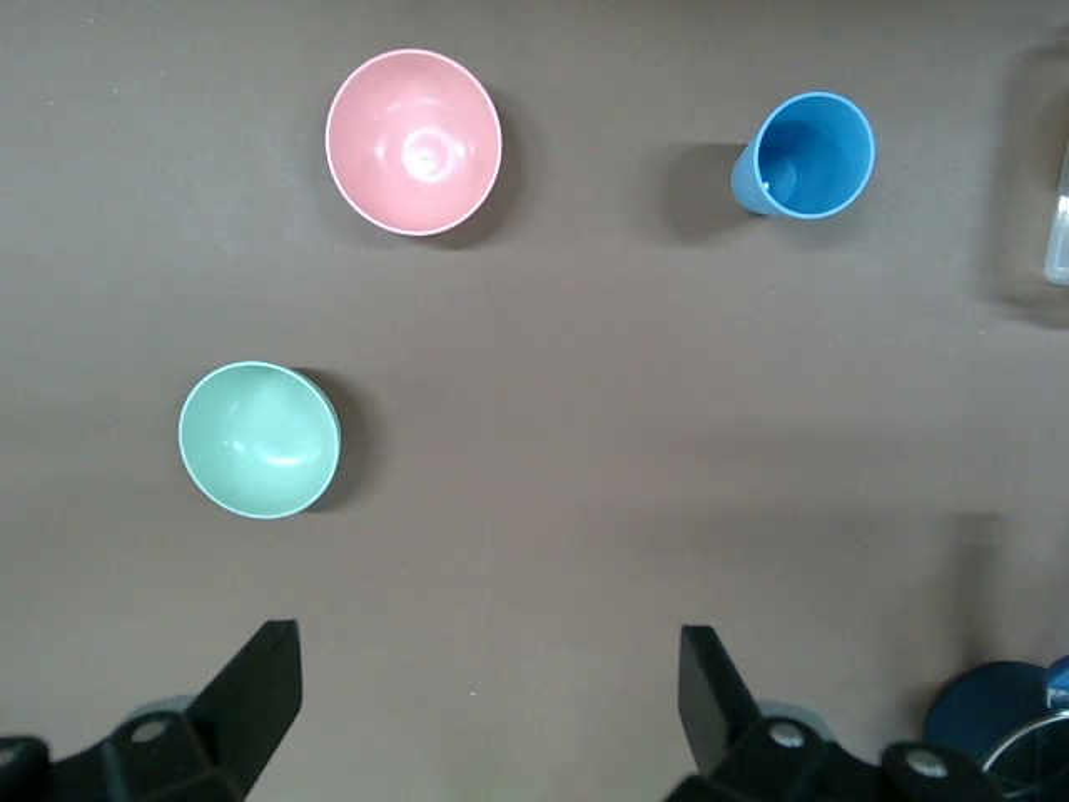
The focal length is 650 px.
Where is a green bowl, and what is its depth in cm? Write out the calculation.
Location: (258, 426)
Edges: (181, 414), (336, 465)
Apparent size = √((336 - 181)² + (465 - 414)²) = 163 px
Physical size ≈ 13.3 cm
Distance from the camera = focal length × physical size / apparent size = 650 × 13.3 / 163 = 53.0 cm
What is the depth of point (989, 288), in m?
0.554
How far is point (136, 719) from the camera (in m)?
0.106
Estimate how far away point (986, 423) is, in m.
0.575
